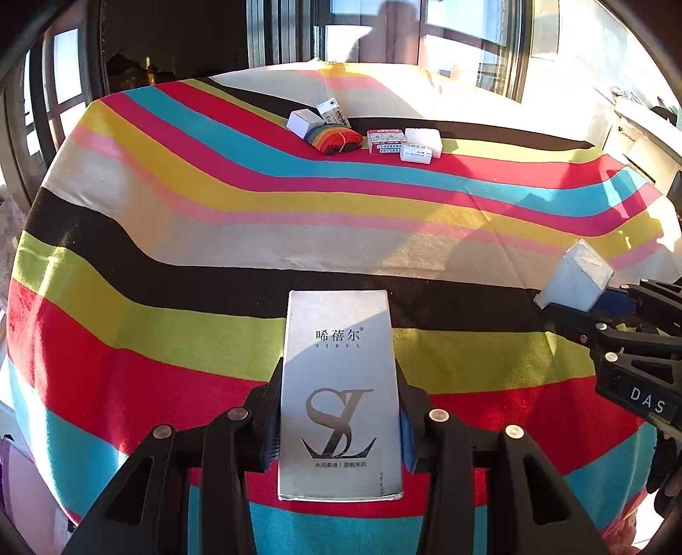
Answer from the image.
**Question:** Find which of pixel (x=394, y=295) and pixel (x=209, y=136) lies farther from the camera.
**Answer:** The farther one is pixel (x=209, y=136).

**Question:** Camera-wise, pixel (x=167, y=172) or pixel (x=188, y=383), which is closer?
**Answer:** Pixel (x=188, y=383) is closer.

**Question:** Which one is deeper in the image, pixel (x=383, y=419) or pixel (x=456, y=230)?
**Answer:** I think pixel (x=456, y=230).

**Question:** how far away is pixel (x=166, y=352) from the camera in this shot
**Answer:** Roughly 13.8 centimeters from the viewpoint.

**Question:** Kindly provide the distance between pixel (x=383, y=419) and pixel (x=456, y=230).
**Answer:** 20.7 centimeters

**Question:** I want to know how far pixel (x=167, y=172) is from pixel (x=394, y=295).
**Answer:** roughly 25.4 centimeters

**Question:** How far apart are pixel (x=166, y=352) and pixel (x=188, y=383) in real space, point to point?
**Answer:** It's about 2.9 centimeters.

